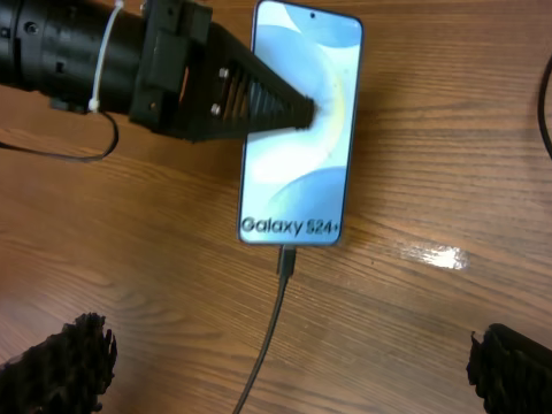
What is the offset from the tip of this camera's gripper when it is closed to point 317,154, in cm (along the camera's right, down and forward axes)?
(2.2, -6.9, 15.3)

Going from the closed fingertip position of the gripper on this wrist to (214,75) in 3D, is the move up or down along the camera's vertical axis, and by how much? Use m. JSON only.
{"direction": "up", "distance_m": 0.107}

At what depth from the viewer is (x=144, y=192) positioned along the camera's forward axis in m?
0.494

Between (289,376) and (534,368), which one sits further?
(289,376)

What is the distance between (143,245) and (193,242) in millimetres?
80

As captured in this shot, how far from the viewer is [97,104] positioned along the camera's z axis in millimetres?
204

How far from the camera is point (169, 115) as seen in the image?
19.9cm

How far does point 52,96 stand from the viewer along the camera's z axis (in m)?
0.206

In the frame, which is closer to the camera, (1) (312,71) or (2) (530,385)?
(2) (530,385)

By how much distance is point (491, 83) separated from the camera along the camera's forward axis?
0.313 m

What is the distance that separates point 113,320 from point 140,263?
8.3 centimetres

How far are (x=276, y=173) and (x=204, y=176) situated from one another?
220mm

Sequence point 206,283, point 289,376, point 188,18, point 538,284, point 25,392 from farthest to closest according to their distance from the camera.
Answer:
point 206,283 > point 289,376 > point 538,284 > point 188,18 > point 25,392

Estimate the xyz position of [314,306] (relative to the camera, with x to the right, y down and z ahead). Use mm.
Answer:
(38, 98, 365)

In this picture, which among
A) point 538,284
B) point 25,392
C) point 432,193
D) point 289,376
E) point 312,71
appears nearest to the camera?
point 25,392

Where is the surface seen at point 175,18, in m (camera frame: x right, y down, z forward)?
(-0.048, -0.090, 0.181)

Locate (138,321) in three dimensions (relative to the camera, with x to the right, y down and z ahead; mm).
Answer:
(-168, 141, 470)

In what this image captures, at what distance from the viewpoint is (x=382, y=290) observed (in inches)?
13.22

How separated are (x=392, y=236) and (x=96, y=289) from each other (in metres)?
0.397

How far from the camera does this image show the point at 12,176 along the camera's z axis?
643mm

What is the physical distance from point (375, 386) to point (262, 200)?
20.7 cm

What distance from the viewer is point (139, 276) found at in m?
0.479

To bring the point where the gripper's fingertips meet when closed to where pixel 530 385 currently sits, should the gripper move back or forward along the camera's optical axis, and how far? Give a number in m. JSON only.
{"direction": "back", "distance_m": 0.022}

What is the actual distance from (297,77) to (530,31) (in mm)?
227

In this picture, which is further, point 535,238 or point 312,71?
point 535,238

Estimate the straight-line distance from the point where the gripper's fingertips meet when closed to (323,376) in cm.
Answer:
28.9

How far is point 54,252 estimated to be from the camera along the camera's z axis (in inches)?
22.23
